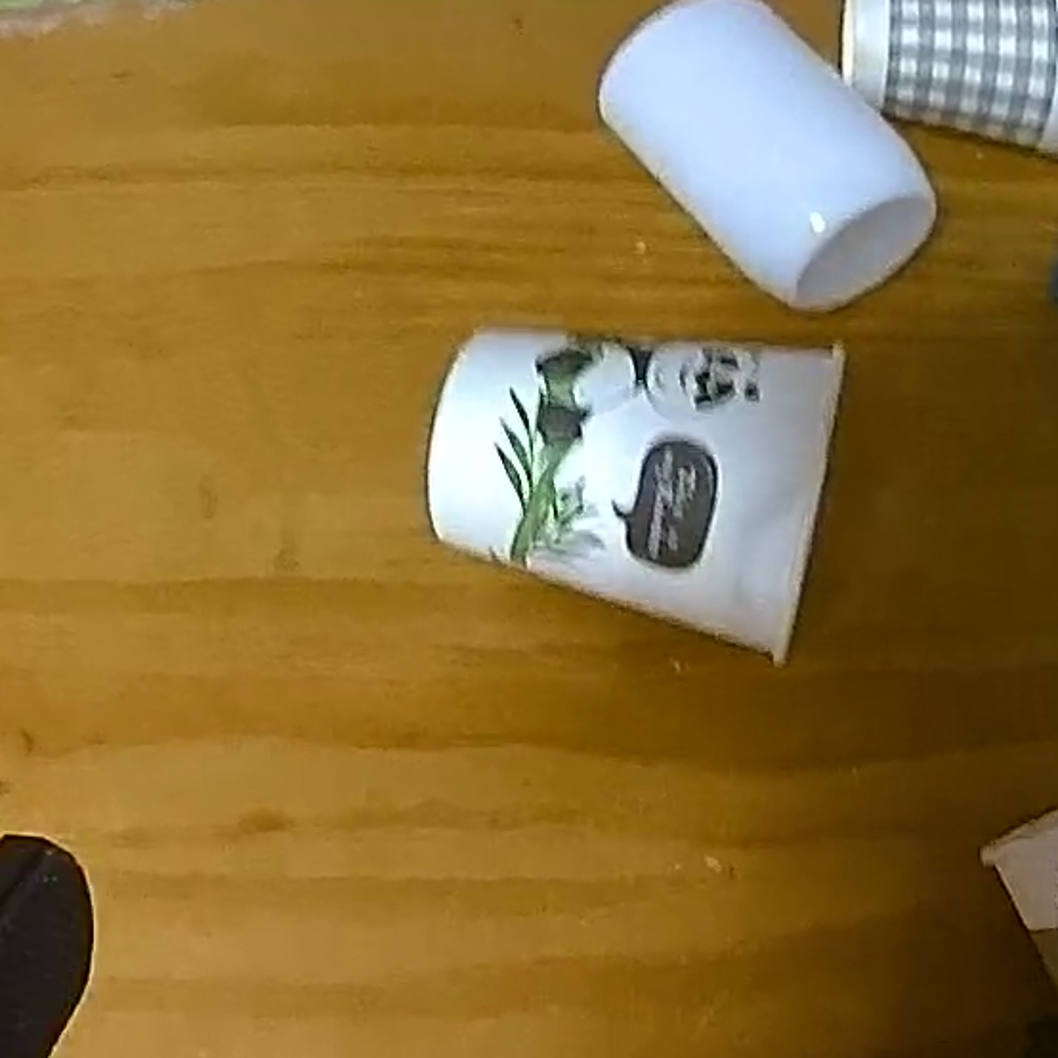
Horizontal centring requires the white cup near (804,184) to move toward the left.
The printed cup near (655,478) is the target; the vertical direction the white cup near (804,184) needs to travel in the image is down.
